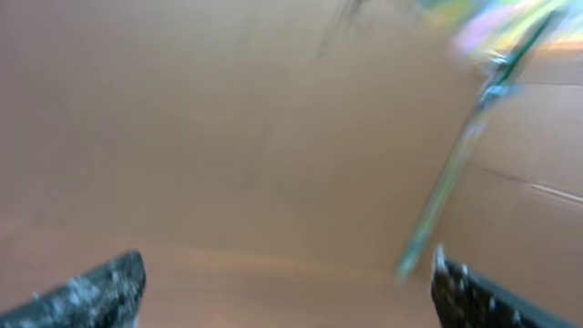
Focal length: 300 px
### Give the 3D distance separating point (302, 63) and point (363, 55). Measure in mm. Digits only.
177

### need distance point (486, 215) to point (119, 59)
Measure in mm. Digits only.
1091

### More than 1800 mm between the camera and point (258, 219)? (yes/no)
no

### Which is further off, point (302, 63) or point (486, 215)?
point (486, 215)

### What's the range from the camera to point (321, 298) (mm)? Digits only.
664

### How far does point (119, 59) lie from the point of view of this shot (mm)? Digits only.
510

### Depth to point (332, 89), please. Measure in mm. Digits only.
735

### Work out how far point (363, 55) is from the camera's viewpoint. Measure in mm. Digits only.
749

